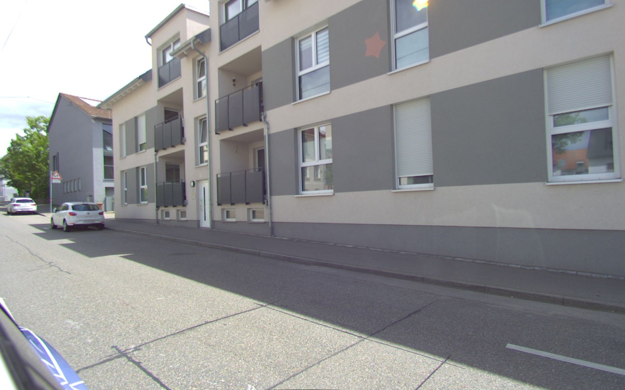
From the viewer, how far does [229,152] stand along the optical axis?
13567mm

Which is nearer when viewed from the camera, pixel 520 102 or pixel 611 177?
pixel 611 177

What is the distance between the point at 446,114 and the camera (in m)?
7.22

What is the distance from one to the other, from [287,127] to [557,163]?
7.12 metres

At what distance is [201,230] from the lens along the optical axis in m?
14.1

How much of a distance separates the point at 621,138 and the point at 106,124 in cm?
3674

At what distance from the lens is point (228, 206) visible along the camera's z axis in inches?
506

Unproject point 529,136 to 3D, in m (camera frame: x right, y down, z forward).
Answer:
(4.26, -1.07, 6.24)

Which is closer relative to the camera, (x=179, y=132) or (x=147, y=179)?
(x=179, y=132)

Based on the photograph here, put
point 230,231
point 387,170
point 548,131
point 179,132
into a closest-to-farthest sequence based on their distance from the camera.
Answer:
point 548,131 → point 387,170 → point 230,231 → point 179,132

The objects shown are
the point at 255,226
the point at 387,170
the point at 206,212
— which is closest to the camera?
the point at 387,170

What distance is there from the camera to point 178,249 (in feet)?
34.3

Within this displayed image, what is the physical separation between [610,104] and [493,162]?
6.63 ft

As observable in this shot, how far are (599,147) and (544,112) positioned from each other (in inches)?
42.2

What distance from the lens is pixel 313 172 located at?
1017 cm

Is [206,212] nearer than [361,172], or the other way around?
[361,172]

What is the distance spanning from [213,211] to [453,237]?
9.59 m

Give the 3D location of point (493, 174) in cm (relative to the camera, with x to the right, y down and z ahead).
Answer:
(381, -38, 666)

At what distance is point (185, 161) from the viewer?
59.4 feet

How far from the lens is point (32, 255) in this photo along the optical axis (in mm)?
9238

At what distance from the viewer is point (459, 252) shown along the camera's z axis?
23.3ft

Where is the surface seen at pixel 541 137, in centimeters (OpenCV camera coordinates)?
(437, -102, 606)

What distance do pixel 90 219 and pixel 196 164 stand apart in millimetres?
6414
